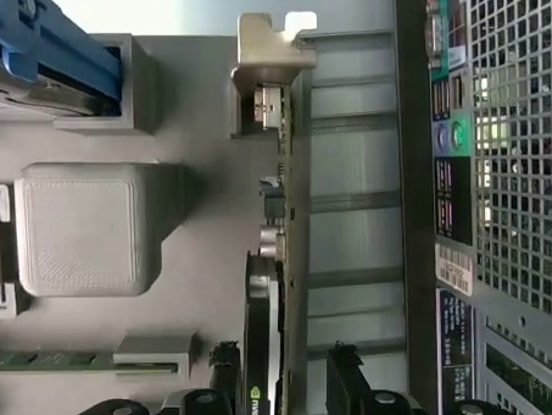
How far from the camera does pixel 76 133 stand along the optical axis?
0.705 ft

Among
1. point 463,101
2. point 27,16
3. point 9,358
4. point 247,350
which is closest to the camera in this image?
point 27,16

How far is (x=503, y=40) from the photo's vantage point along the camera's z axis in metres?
0.169

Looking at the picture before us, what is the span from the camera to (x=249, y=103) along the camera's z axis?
196 millimetres

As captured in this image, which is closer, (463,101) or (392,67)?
(463,101)

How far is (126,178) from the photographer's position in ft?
0.322

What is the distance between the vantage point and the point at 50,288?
10.0 centimetres

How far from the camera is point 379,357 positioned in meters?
0.259

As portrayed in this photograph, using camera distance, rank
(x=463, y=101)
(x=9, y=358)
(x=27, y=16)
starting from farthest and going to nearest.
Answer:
(x=9, y=358) → (x=463, y=101) → (x=27, y=16)

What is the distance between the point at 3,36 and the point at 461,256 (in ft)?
0.609

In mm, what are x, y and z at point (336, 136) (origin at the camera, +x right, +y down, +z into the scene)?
(31, -36, 246)

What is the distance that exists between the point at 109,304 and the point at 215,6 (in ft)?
0.517

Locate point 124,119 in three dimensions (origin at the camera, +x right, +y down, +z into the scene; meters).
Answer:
(-0.062, -0.036, 0.194)

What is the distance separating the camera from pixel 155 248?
10.7 centimetres

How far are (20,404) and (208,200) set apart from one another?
0.147m

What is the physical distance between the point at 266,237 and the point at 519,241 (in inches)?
3.42

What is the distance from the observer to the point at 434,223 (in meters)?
0.235

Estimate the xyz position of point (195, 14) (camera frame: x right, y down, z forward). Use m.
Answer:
(-0.040, -0.095, 0.236)

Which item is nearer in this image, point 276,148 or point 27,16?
point 27,16

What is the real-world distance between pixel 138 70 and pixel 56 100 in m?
0.050

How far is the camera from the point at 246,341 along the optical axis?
0.171 metres

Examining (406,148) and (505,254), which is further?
(406,148)

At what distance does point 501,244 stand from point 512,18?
0.077 meters
